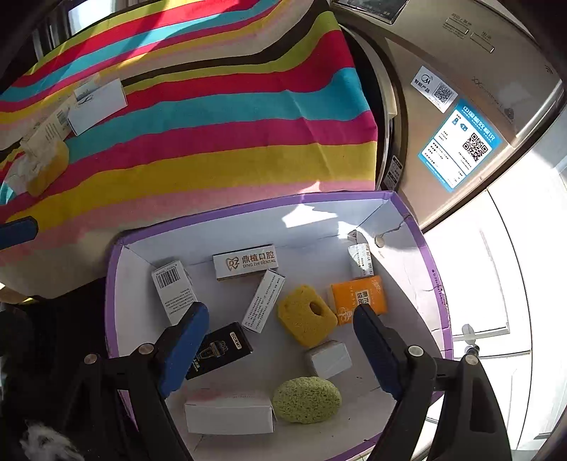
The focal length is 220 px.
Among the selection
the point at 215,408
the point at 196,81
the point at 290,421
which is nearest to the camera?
the point at 215,408

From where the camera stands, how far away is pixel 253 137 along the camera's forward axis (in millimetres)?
186

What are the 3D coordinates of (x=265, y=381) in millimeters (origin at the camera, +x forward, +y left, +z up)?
(227, 18, -171)

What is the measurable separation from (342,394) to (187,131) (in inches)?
13.97

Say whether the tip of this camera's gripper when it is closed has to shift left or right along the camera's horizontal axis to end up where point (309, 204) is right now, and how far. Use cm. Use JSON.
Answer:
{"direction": "right", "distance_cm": 2.8}

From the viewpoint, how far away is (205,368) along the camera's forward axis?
0.635 ft

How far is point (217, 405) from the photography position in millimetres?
167

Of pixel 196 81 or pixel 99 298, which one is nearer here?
pixel 99 298

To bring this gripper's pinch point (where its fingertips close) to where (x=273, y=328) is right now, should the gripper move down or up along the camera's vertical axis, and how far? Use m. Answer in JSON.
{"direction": "down", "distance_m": 0.070}

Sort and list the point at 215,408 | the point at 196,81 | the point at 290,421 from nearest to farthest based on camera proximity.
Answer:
the point at 215,408 → the point at 290,421 → the point at 196,81

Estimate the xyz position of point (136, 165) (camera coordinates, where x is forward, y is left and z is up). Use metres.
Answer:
(0.160, 0.131, 0.070)

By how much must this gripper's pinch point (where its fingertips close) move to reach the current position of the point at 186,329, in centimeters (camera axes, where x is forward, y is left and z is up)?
(-4.7, 4.1, -0.1)

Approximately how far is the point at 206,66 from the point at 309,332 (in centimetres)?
41.1

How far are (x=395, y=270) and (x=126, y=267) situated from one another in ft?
1.004

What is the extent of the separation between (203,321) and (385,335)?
0.085 meters

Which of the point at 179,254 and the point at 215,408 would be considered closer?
the point at 215,408

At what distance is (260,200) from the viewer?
7.30 inches

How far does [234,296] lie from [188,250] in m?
0.079

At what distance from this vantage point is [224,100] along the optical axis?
20.9 cm

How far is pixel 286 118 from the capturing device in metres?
0.204

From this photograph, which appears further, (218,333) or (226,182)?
(218,333)

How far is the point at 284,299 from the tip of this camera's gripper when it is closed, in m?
0.120

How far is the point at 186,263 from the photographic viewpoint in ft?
0.861

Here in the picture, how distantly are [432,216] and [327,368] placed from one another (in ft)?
0.818

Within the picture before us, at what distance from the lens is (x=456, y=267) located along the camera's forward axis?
27.9 cm

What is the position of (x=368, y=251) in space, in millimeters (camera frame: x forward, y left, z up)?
(281, -121, -14)

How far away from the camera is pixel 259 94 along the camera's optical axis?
22.1 centimetres
